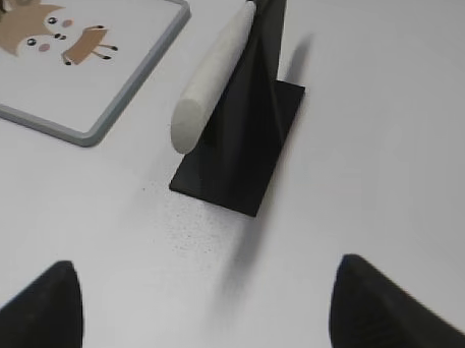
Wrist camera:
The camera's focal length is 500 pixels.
The distance from the fingertips to the cutting board at [60, 62] is 44.1 centimeters.
